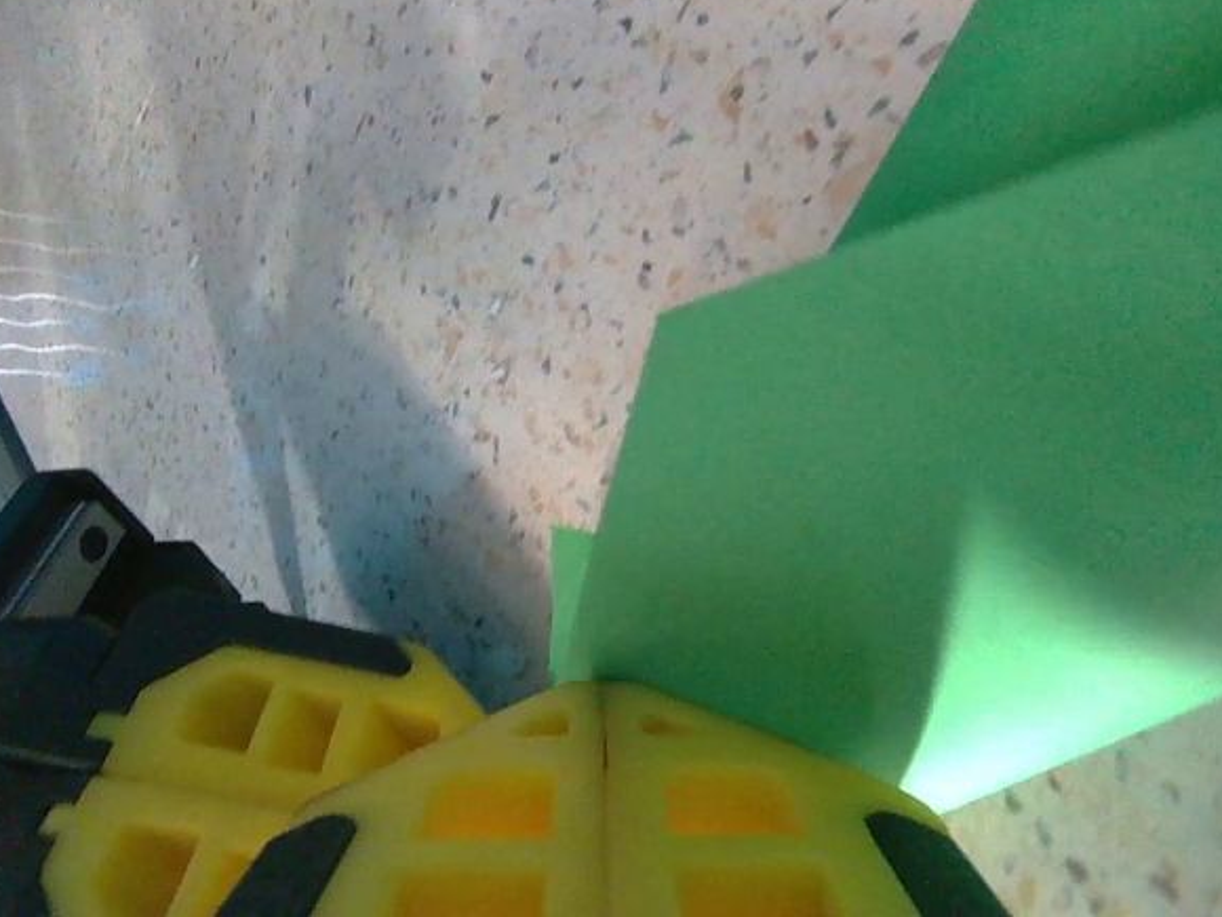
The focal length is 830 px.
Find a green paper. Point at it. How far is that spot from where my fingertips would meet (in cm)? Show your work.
Where the fingertips would meet: pixel (607, 726), depth ≈ 9.3 cm
Green paper: pixel (936, 504), depth ≈ 6.2 cm
Forward = object depth − fingertip depth = 6.2 − 9.3 = -3.1 cm
Right of the fingertips ≈ 2.5 cm
Down from the fingertips ≈ -2.8 cm
Total distance = √(forward² + right² + down²) = √((-3.1)² + 2.5² + (-2.8)²) = 4.9 cm
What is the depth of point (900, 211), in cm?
7.9
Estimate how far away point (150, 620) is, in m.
0.117
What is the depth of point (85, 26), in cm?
29.6
